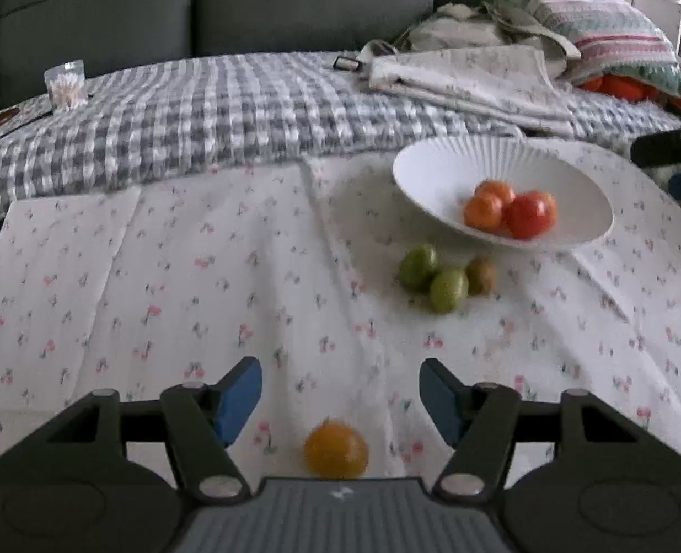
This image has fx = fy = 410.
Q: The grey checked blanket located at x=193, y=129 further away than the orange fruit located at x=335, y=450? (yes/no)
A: yes
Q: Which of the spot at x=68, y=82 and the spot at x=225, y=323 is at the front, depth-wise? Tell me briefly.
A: Pretty sure it's the spot at x=225, y=323.
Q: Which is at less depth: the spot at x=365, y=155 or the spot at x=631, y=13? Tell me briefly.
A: The spot at x=365, y=155 is closer.
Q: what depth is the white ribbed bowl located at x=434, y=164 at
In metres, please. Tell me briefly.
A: I'd say 0.405 metres.
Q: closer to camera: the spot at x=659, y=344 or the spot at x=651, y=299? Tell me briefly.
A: The spot at x=659, y=344 sits closer.
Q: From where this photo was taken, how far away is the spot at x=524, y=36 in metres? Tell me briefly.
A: About 0.627 metres from the camera.
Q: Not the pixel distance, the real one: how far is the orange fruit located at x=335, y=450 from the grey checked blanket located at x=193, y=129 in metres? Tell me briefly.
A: My estimate is 0.405 metres.
